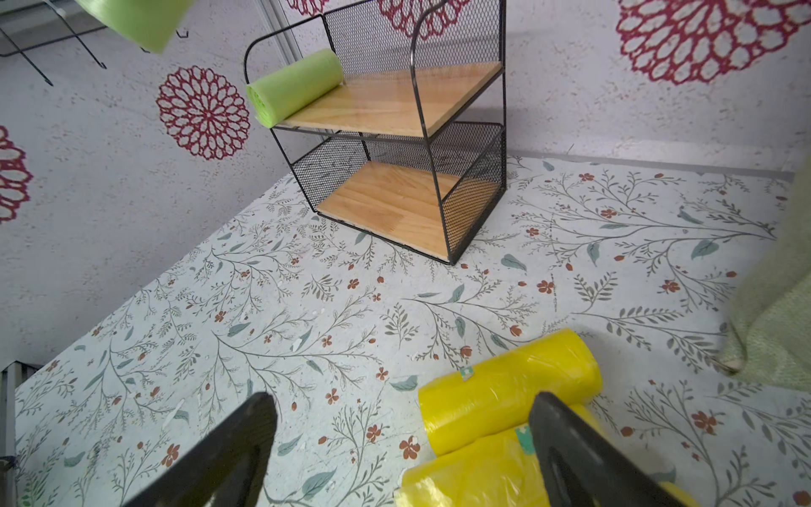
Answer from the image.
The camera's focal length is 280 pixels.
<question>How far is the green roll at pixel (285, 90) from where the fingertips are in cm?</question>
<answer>41.3 cm</answer>
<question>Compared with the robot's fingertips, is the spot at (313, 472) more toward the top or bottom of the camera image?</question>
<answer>bottom</answer>
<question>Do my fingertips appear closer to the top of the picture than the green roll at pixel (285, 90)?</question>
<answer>no</answer>
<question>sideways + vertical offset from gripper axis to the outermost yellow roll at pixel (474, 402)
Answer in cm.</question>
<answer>5.3 cm right / 10.3 cm down</answer>
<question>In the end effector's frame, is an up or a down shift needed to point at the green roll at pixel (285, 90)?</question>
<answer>up</answer>
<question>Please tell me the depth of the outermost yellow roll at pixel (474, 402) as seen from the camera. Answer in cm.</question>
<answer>21.2 cm</answer>
